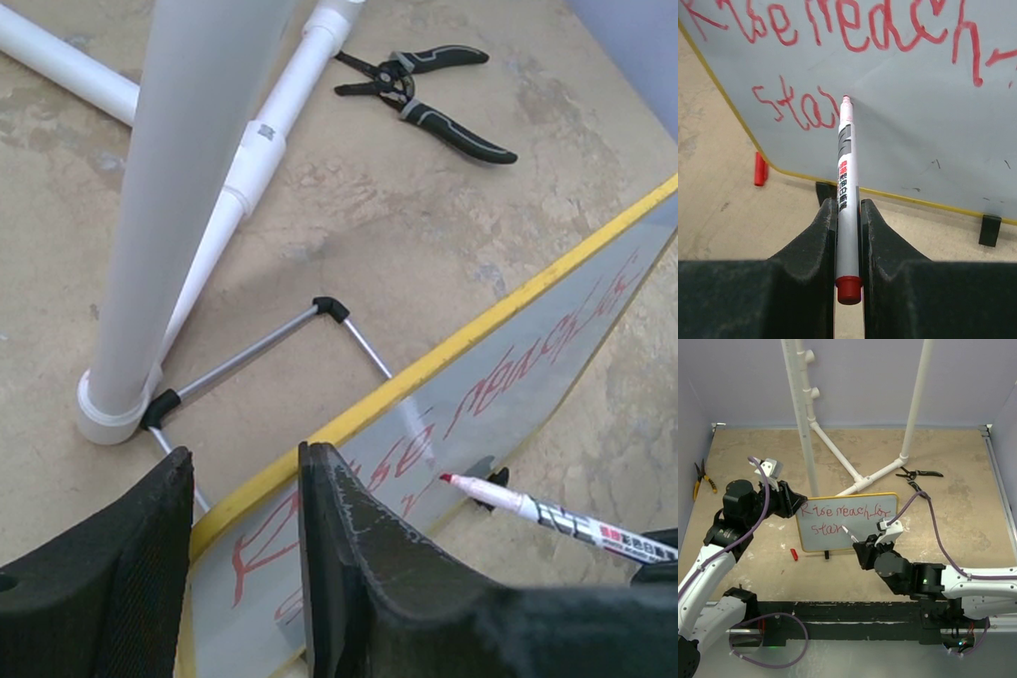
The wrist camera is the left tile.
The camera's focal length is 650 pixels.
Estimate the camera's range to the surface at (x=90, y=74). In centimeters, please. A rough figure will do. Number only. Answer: 40
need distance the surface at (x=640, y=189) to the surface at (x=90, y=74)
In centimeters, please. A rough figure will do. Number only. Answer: 51
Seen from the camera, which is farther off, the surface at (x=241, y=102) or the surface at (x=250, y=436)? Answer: surface at (x=250, y=436)
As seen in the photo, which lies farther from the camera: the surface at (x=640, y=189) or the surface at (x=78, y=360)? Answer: surface at (x=640, y=189)
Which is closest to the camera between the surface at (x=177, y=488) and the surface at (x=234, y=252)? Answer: surface at (x=177, y=488)
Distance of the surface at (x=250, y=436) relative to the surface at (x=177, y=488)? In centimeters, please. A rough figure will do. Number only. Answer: 26
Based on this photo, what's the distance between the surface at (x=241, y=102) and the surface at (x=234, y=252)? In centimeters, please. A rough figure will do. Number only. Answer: 29
